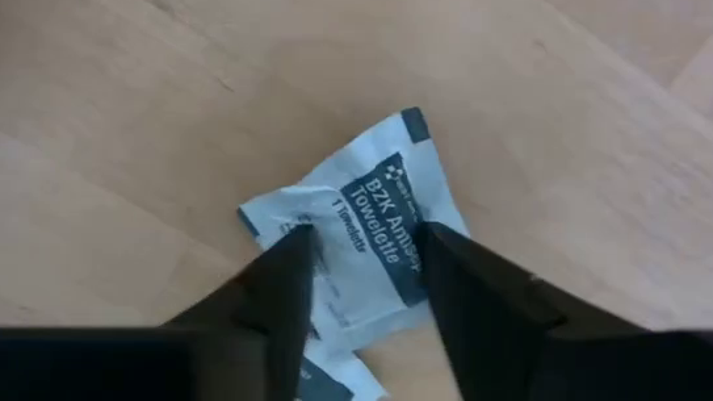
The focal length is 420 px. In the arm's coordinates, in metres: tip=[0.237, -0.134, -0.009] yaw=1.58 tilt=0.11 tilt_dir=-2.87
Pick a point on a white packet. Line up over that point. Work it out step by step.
White packet: at (373, 189)
Where the gripper would land: (367, 238)
Offset right in the picture ≈ 0.001 m
Offset up in the picture ≈ 0.016 m
Picture right, in the arm's axes = (cos(yaw), sin(yaw)) = (cos(1.58), sin(1.58)) = (-0.009, 1.000)
Picture up, in the arm's axes = (-sin(yaw), cos(yaw)) = (-1.000, -0.009)
Move = offset right · picture right + offset up · picture up = 0.001 · (-0.009, 1.000) + 0.016 · (-1.000, -0.009) = (-0.016, 0.001) m
New position = tip + move = (0.237, -0.134) + (-0.016, 0.001) = (0.221, -0.133) m
Distance to move = √((-0.016)² + 0.001²) = 0.016 m
Lined up to begin with (within 0.02 m)? 0.016 < 0.02, so yes
